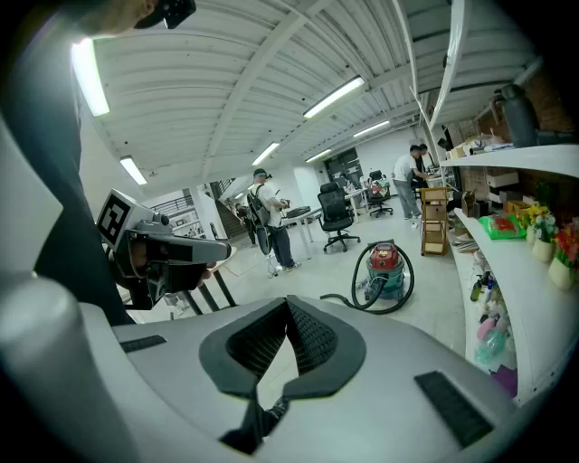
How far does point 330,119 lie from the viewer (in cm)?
314.3

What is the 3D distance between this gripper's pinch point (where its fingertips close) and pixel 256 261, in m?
3.111

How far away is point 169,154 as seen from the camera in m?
2.214

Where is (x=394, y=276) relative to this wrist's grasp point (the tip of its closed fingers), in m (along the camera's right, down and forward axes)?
(0.890, 0.332, 0.802)

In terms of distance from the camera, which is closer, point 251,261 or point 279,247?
point 279,247

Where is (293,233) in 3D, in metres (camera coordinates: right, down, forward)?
(0.244, 0.158, 4.421)

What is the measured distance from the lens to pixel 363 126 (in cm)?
357.0

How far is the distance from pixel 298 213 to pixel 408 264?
5.488 feet

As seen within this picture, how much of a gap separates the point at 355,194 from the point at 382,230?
1.335m

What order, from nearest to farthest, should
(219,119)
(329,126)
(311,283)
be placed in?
(311,283) → (219,119) → (329,126)

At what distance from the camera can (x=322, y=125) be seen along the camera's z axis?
3.395 m

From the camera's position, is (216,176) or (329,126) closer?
(329,126)

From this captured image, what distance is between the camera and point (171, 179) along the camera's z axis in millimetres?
3257

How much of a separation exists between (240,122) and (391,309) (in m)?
3.661

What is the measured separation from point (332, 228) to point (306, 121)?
9.293 ft

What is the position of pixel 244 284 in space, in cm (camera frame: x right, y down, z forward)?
(-69.9, 94.3, 218.1)

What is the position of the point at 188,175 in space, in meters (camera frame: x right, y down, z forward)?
(-3.043, -1.660, 3.609)

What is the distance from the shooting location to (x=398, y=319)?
765 mm

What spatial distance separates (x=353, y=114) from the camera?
297.4cm

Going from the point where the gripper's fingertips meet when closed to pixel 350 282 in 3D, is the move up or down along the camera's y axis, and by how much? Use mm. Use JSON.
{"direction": "down", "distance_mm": 561}

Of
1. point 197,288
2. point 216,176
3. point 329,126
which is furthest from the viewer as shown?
point 216,176

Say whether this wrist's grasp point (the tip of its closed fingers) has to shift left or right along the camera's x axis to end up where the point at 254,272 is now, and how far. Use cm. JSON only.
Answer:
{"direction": "left", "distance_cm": 59.1}

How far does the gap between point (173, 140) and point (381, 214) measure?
517.1 cm

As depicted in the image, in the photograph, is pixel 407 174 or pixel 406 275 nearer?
pixel 406 275

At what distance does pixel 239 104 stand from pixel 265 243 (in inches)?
87.87

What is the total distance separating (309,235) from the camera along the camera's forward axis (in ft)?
10.395

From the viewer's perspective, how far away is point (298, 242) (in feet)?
11.227
